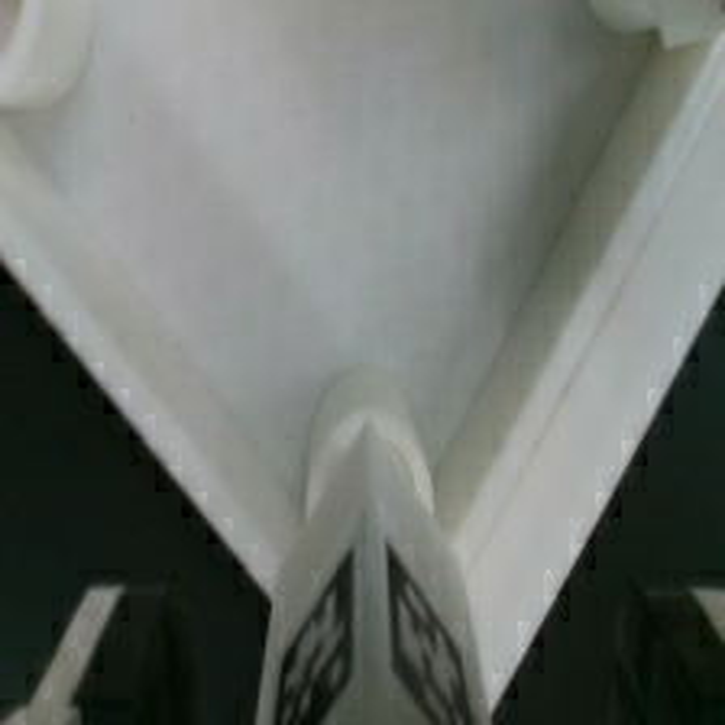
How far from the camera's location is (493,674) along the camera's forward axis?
13.9 centimetres

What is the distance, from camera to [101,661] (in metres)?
0.070

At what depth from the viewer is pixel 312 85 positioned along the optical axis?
0.464 ft

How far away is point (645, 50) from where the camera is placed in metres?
0.147

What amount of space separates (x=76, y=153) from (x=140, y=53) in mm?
23

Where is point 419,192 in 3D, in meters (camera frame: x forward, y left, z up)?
(0.148, -0.015, 0.027)

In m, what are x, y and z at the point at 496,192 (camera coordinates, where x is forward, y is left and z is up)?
(0.149, -0.038, 0.027)

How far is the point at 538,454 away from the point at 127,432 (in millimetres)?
117

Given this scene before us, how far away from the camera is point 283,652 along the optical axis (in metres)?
0.083

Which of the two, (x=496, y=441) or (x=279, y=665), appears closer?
(x=279, y=665)

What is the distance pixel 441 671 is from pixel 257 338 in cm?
8.3

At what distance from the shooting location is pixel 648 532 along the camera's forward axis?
168 mm

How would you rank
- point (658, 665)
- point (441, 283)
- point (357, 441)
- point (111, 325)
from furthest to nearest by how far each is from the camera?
point (441, 283) > point (111, 325) > point (357, 441) > point (658, 665)

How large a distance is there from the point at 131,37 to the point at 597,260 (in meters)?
0.126

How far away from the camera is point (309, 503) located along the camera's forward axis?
0.128m

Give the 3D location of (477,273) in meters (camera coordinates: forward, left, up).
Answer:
(0.152, -0.033, 0.014)

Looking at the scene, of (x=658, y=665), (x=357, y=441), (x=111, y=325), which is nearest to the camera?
(x=658, y=665)

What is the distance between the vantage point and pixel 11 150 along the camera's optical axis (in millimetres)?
131

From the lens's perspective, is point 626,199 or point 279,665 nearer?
point 279,665

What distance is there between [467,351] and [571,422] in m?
0.033

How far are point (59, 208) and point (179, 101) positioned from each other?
3.5cm

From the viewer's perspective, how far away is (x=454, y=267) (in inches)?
5.95
